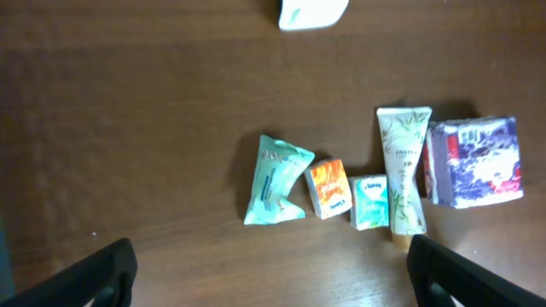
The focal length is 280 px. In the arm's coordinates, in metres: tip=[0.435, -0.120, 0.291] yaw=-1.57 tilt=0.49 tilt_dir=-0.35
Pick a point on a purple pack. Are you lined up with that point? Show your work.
Purple pack: at (473, 169)
Where the gripper would land: (234, 178)
Error right in the image ~ 0.330 m
Error up in the image ~ 0.015 m
Image right, in the arm's axes = (cos(yaw), sin(yaw)) = (cos(-1.57), sin(-1.57)) = (0.001, -1.000)
Image up, in the arm's axes = (-sin(yaw), cos(yaw)) = (1.000, 0.001)
Move = error right * image right + error up * image up = 0.330 * (0.001, -1.000) + 0.015 * (1.000, 0.001) = (0.015, -0.330) m
Target = tip + move = (0.435, -0.120) + (0.015, -0.330) = (0.450, -0.450) m
Distance to move = sqrt(0.015**2 + (-0.330)**2) = 0.330 m
Lined up (within 0.02 m)? 0.330 >= 0.02, so no
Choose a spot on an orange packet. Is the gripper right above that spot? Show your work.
Orange packet: at (327, 179)
Where the gripper would land: (234, 178)
Error right in the image ~ 0.127 m
Error up in the image ~ 0.000 m
Image right, in the arm's axes = (cos(yaw), sin(yaw)) = (cos(-1.57), sin(-1.57)) = (0.001, -1.000)
Image up, in the arm's axes = (-sin(yaw), cos(yaw)) = (1.000, 0.001)
Move = error right * image right + error up * image up = 0.127 * (0.001, -1.000) + 0.000 * (1.000, 0.001) = (0.000, -0.127) m
Target = tip + move = (0.435, -0.120) + (0.000, -0.127) = (0.435, -0.247) m
Distance to move = sqrt(0.000**2 + (-0.127)**2) = 0.127 m
Lined up (within 0.02 m)? 0.127 >= 0.02, so no
